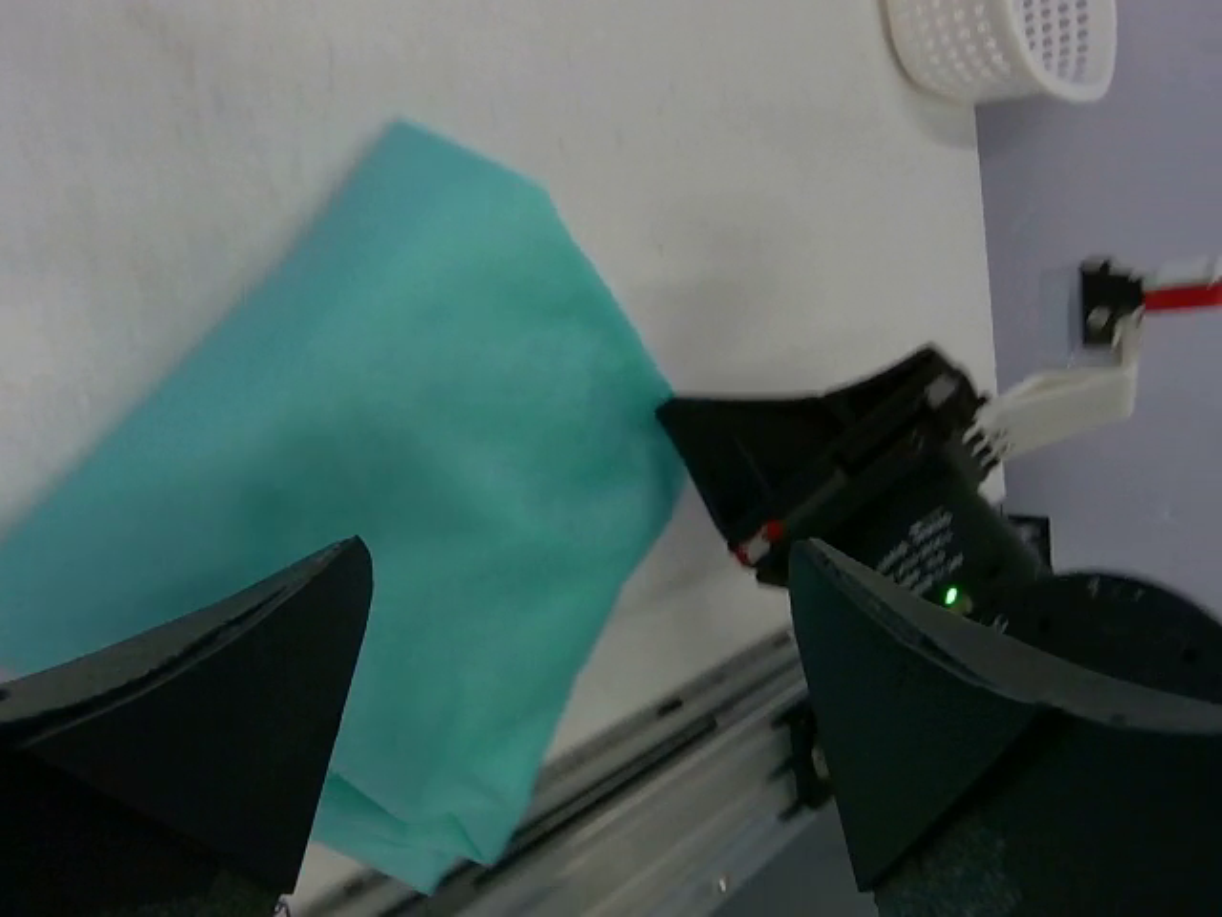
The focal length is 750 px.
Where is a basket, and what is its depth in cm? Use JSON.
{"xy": [965, 48], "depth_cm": 49.1}
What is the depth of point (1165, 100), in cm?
59.0
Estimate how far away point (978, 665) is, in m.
0.082
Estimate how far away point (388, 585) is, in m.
0.255
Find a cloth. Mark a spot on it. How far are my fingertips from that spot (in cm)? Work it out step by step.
Where the fingertips would meet: at (581, 553), depth ≈ 14.9 cm
Cloth: at (434, 390), depth ≈ 24.8 cm
Ahead = object depth - fingertip depth = 24.8 - 14.9 = 9.9 cm
Right of the fingertips ≈ -5.2 cm
Down from the fingertips ≈ -4.2 cm
Total distance = sqrt(ahead^2 + right^2 + down^2) = sqrt(9.9^2 + (-5.2)^2 + (-4.2)^2) = 11.9 cm
